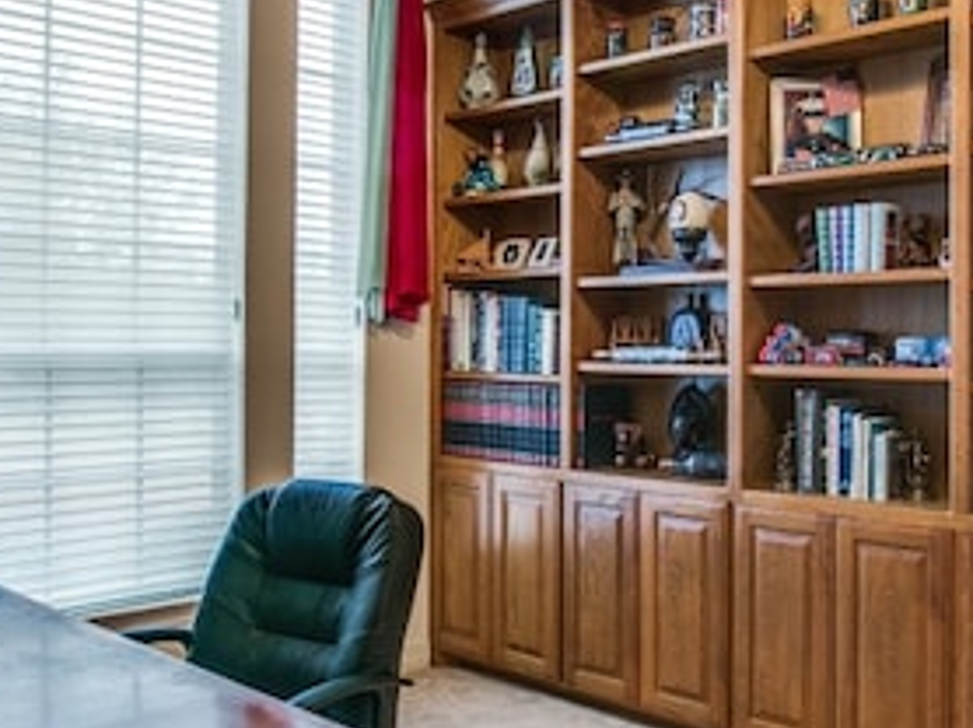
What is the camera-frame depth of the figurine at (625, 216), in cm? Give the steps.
Edge pixels: (626, 173), (631, 267)
True span across the view ≈ 32.2 cm
Span in pixels = sqrt((631 - 626)^2 + (267 - 173)^2) = 94 px
Focal length ≈ 1180 px
Depth = focal length * true span / span in pixels = 1180 * 32.2 / 94 = 404.2 cm
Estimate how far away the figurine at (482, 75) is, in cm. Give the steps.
Edge pixels: (475, 35), (493, 103)
True span across the view ≈ 26.6 cm
Span in pixels = sqrt((493 - 475)^2 + (103 - 35)^2) = 70 px
Depth = focal length * true span / span in pixels = 1180 * 26.6 / 70 = 448.4 cm
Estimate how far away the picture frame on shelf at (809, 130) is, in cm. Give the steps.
Edge pixels: (815, 78), (815, 167)
True span across the view ≈ 26.8 cm
Span in pixels = 167 - 78 = 89 px
Depth = focal length * true span / span in pixels = 1180 * 26.8 / 89 = 355.3 cm
